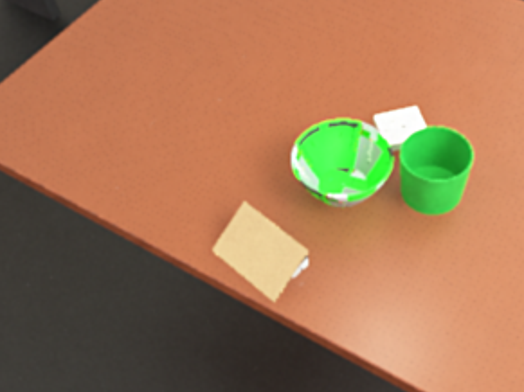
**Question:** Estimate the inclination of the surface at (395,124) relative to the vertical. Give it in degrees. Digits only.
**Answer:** 90

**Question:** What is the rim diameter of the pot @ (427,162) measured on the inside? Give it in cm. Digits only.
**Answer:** 10.4

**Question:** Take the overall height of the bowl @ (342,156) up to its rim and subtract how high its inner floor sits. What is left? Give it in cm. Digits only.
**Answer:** 7.0

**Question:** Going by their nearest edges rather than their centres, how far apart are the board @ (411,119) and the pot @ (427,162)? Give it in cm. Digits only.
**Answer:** 4.7

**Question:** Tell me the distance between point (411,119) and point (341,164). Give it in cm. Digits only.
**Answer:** 14.6

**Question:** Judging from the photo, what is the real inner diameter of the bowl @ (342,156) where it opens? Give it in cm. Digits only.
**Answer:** 14.8

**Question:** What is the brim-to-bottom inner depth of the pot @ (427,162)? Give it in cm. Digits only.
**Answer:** 8.4

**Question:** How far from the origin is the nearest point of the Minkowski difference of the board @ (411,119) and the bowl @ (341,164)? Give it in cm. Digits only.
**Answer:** 4.4

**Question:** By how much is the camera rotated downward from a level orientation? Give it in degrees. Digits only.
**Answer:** 51

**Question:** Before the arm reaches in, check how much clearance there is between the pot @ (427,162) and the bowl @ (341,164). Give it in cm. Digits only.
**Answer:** 1.0

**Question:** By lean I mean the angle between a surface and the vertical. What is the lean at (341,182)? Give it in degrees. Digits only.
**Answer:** 90

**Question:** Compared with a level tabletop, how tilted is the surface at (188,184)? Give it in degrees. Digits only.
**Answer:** 0

